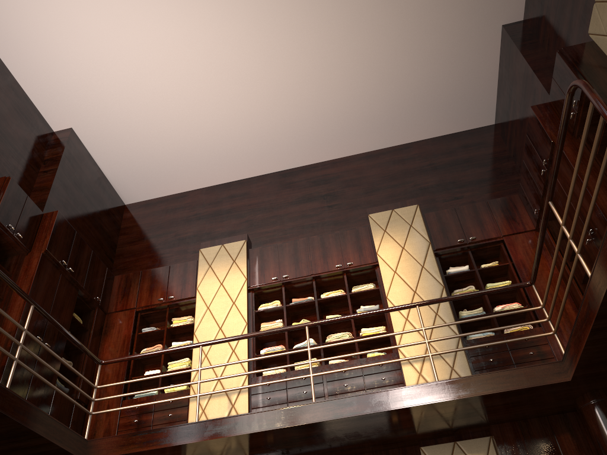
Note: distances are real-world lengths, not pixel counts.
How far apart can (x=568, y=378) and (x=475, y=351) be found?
3.81 feet

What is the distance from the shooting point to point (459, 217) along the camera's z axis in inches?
235

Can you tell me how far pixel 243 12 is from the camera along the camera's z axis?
19.1 feet

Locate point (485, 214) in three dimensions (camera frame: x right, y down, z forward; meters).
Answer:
(2.05, -0.15, 5.92)

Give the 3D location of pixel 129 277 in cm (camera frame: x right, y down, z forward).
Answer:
(-213, 61, 645)

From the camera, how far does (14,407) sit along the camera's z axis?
11.7 feet

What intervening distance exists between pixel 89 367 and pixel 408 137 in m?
4.96

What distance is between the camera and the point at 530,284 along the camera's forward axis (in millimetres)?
4393

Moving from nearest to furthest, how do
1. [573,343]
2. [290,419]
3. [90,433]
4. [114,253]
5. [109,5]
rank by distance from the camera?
[573,343]
[290,419]
[90,433]
[109,5]
[114,253]

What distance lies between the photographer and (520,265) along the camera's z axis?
5.41 m

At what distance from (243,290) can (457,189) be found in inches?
117

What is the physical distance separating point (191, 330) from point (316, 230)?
1.98 m

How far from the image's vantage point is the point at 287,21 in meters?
5.93

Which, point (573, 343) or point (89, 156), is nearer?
point (573, 343)

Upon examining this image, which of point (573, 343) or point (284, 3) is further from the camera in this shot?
point (284, 3)

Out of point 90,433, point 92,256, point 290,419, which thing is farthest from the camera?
point 92,256

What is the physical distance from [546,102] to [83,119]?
5.38m

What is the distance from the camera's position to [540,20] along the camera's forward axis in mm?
5665

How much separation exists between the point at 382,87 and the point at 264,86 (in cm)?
150

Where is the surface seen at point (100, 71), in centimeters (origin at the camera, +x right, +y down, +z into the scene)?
(-240, -184, 620)

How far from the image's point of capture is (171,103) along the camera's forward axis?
662 cm

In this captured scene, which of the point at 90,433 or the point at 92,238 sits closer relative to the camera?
the point at 90,433

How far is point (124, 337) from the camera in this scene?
589cm
